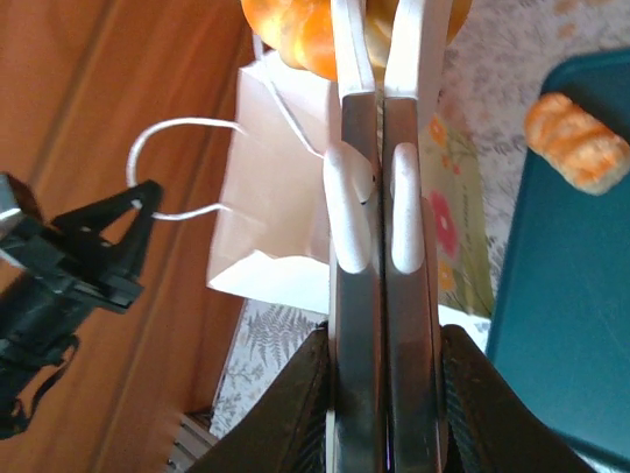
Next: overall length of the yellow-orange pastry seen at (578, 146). 11.0 cm
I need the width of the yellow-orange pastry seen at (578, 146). 5.8 cm
